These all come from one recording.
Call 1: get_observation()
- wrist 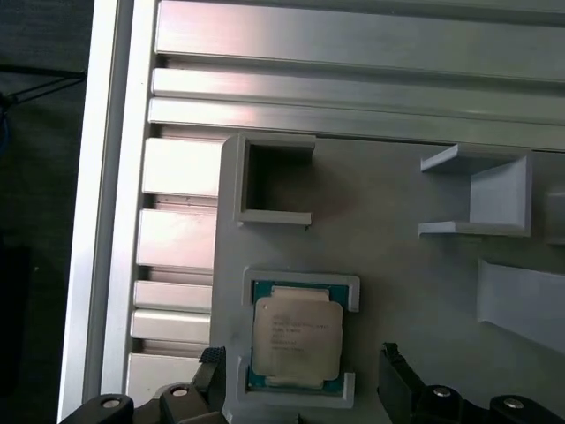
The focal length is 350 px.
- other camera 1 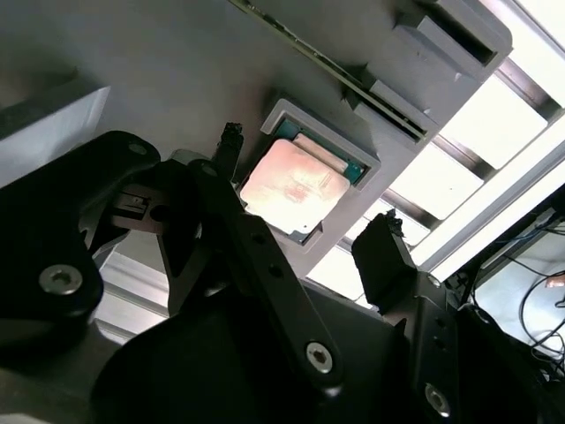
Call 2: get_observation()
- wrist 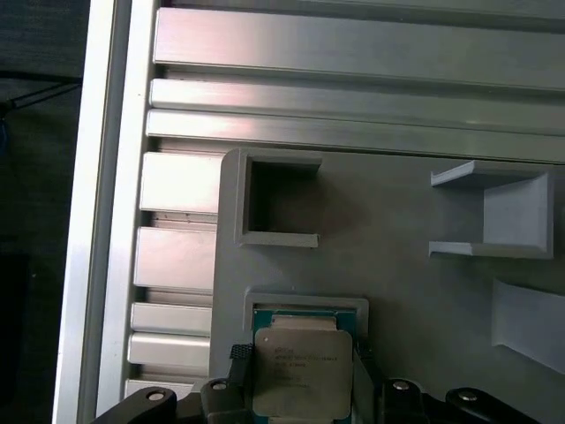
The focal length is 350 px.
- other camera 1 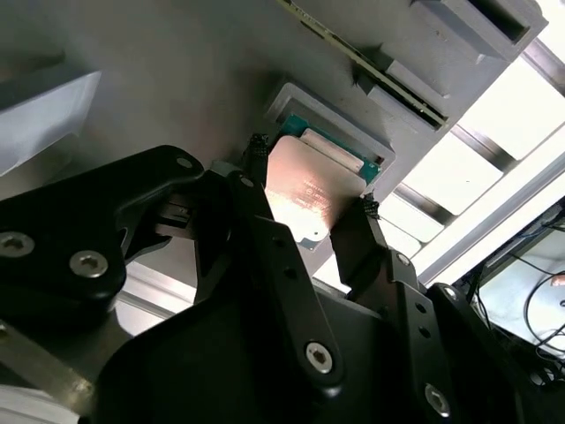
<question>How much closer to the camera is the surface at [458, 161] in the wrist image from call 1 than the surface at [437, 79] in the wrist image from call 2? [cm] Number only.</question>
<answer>2.8</answer>
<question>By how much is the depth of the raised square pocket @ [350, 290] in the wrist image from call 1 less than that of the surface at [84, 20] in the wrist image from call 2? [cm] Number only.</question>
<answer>92.1</answer>
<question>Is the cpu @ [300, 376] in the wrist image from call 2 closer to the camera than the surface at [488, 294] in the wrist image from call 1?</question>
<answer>yes</answer>
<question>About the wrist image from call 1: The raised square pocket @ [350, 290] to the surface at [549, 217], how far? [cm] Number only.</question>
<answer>11.5</answer>
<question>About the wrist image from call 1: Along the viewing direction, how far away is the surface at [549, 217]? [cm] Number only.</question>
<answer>18.5</answer>
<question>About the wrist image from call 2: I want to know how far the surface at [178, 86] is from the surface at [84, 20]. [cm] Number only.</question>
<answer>119.8</answer>
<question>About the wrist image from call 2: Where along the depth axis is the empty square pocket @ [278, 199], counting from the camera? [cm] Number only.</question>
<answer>17.7</answer>
